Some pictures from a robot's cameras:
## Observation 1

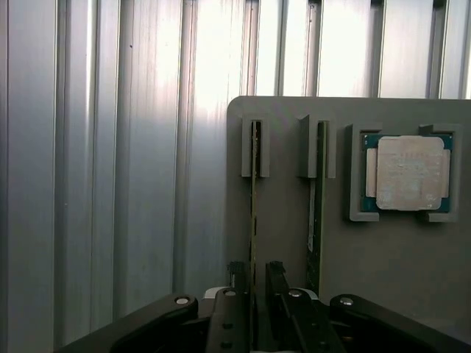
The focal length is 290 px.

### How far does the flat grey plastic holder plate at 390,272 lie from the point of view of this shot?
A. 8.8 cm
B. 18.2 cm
B

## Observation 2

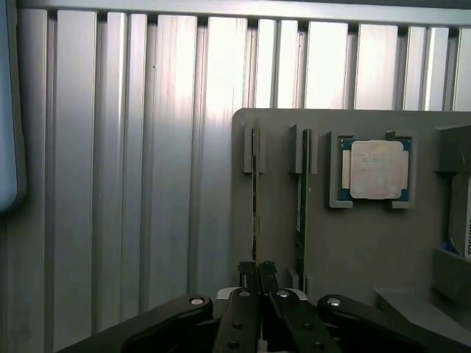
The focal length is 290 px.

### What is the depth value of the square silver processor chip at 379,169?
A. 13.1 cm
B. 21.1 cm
B

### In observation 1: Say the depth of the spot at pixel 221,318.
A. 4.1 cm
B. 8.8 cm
B

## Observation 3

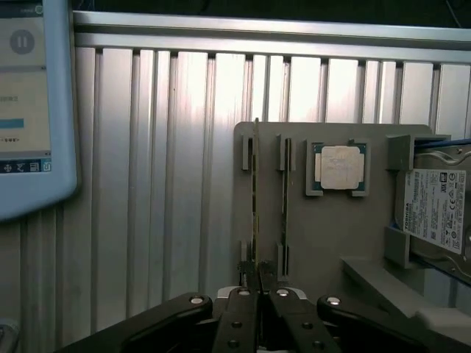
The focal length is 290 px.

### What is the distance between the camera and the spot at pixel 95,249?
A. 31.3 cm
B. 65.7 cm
A

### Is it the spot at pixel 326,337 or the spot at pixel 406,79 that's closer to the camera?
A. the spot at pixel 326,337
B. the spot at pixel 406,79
A

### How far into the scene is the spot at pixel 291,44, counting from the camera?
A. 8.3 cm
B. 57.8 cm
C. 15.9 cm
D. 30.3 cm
D

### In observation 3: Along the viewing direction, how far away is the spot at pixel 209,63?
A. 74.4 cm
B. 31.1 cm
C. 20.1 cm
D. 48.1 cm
B

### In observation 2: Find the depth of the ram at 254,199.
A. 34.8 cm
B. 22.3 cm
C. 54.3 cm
B

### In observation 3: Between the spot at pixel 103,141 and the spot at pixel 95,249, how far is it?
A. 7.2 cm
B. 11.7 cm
B

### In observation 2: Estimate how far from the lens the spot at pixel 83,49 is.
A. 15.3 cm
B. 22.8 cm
B

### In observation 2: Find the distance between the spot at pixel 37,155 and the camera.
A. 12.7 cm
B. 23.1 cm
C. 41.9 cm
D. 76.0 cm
B

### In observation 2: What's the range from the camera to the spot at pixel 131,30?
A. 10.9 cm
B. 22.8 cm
B

